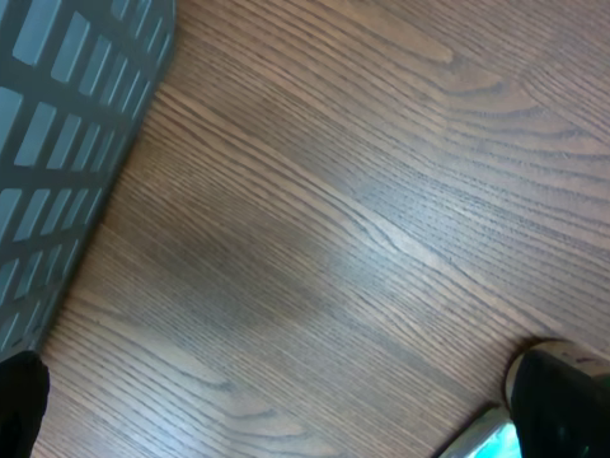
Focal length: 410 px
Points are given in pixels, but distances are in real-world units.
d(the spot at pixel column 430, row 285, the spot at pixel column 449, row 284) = 0.013 meters
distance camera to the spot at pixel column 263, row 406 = 0.304 meters
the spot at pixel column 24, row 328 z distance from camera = 0.227 meters
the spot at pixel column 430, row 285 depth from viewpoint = 0.301 meters
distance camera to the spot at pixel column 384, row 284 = 0.301 meters
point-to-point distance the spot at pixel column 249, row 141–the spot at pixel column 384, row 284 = 0.140 meters
